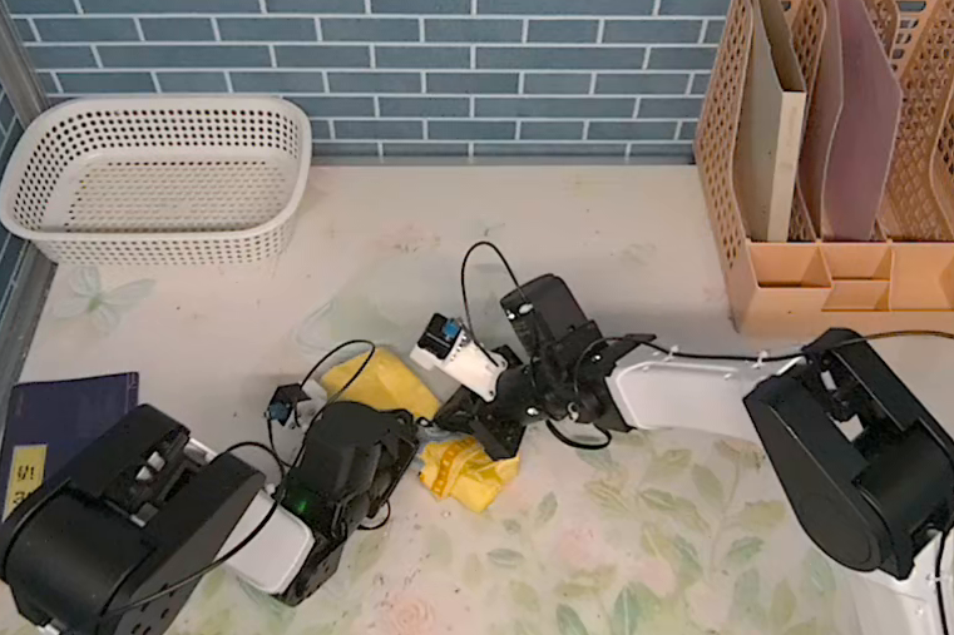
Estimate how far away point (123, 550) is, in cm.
49.4
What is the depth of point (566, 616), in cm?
86.1
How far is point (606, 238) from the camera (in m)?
1.18
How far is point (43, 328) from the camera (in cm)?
106.6
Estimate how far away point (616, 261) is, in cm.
112.6
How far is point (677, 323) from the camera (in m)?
1.07
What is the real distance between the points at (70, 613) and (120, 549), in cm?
3.8
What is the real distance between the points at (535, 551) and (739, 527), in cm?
20.5
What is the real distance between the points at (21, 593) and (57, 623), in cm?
2.8
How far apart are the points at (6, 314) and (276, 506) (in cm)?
66.2
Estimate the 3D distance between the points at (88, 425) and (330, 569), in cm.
37.1
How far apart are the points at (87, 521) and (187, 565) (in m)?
0.06
